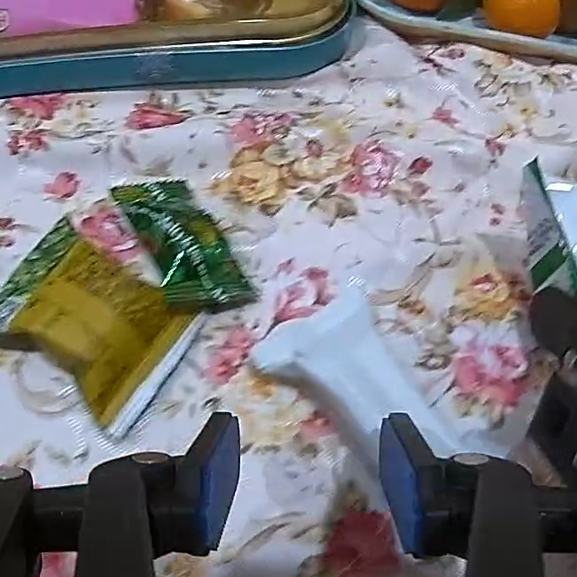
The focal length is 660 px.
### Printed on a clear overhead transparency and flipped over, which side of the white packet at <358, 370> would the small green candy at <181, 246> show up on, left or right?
Right

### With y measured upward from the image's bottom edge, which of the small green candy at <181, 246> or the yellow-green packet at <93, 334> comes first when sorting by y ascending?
The yellow-green packet

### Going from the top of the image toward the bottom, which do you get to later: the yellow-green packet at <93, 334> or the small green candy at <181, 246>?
The yellow-green packet

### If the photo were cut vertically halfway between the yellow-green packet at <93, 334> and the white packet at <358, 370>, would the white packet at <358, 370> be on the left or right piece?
Right

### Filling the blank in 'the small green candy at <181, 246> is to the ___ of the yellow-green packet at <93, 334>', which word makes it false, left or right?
Left

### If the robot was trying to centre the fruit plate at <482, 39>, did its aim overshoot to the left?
Yes

